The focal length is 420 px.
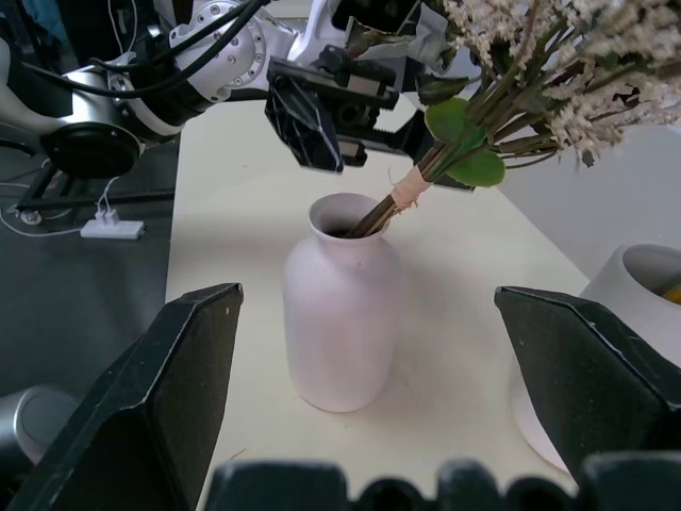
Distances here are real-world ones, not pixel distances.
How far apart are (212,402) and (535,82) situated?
142 millimetres

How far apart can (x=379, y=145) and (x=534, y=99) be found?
123mm

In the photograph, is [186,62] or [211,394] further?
[186,62]

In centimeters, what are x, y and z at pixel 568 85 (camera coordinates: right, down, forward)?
(7.7, -5.5, 13.8)

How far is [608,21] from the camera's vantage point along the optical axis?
0.120 meters

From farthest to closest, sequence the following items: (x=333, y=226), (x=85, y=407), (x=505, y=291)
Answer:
(x=333, y=226) → (x=505, y=291) → (x=85, y=407)

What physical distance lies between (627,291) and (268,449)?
223 mm

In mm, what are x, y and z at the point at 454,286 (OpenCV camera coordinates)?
(112, 32, 396)

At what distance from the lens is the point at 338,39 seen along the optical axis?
0.241 m

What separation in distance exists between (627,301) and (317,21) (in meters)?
0.217

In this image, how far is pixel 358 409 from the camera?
0.958 ft

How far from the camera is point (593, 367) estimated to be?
6.9 cm

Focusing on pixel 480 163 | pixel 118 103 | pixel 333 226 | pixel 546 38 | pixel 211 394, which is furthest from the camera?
pixel 118 103

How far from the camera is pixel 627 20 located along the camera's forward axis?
117 millimetres

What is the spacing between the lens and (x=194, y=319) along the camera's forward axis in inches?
2.88

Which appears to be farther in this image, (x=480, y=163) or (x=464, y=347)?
(x=464, y=347)

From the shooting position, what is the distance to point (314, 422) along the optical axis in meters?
0.284

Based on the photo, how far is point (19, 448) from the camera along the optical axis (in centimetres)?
28.8

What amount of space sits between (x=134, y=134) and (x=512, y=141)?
0.285 m

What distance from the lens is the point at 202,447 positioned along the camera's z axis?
0.241 feet

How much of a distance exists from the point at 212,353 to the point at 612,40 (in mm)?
140

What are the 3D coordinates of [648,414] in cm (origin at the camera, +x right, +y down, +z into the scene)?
(4.5, 2.3, 6.0)
